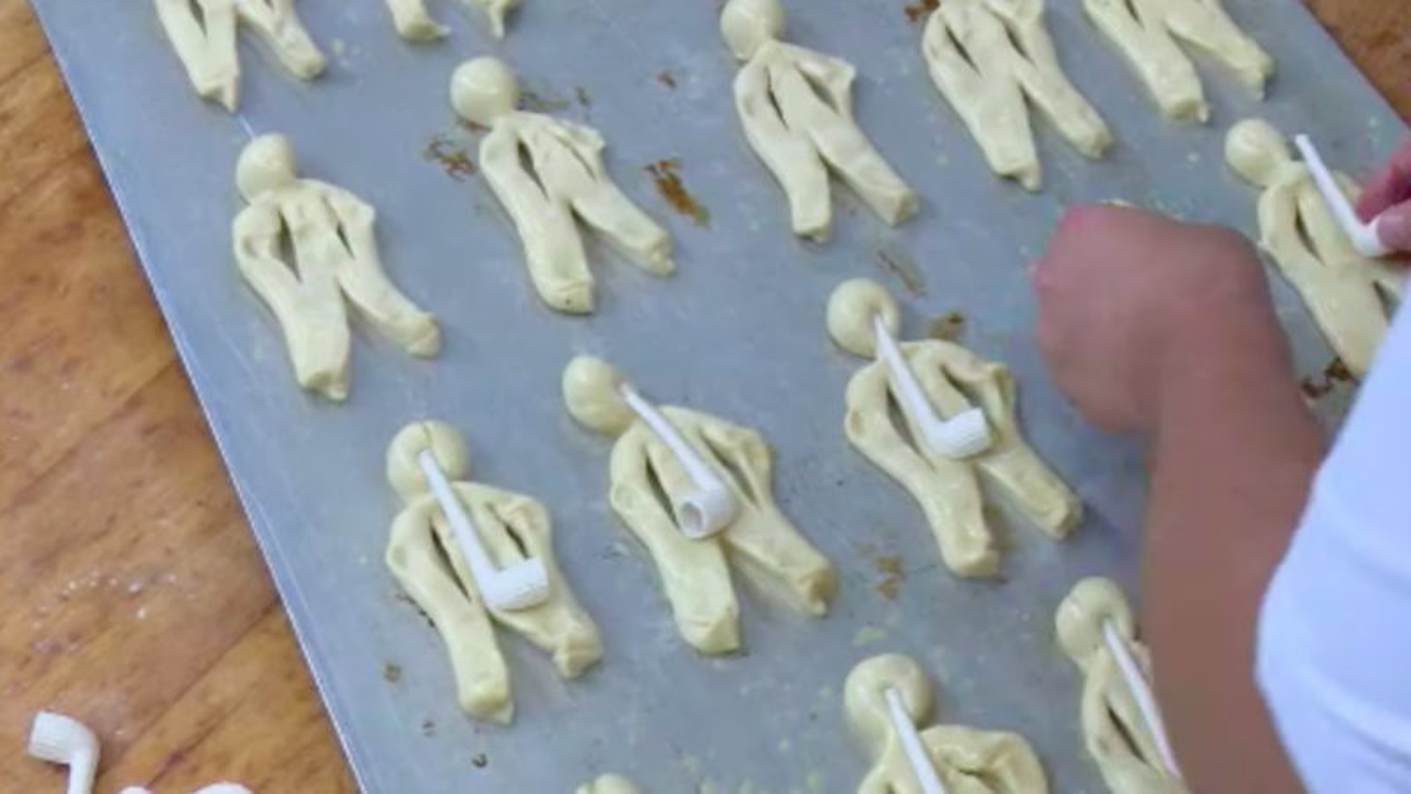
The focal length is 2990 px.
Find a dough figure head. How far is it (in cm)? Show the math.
Location: (875, 694)
Endpoints: (849, 720), (921, 669)
Size in the image = √((921 - 849)² + (720 - 669)²) = 88 px
Physical size ≈ 4.6 cm
Distance from the camera = focal length × physical size / size in the image = 2990 × 4.6 / 88 = 156.3 cm
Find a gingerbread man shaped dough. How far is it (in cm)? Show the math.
Location: (457, 581)
Endpoints: (404, 429), (563, 676)
Size in the image = √((563 - 404)² + (676 - 429)²) = 294 px
Physical size ≈ 15.5 cm
Distance from the camera = focal length × physical size / size in the image = 2990 × 15.5 / 294 = 157.6 cm
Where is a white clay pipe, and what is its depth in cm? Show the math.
Location: (482, 569)
Endpoints: (417, 456), (530, 606)
Size in the image = √((530 - 417)² + (606 - 456)²) = 188 px
Physical size ≈ 9.8 cm
Distance from the camera = focal length × physical size / size in the image = 2990 × 9.8 / 188 = 155.9 cm
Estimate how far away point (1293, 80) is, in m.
1.803
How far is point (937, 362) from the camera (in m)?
1.665
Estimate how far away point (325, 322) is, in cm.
166.7
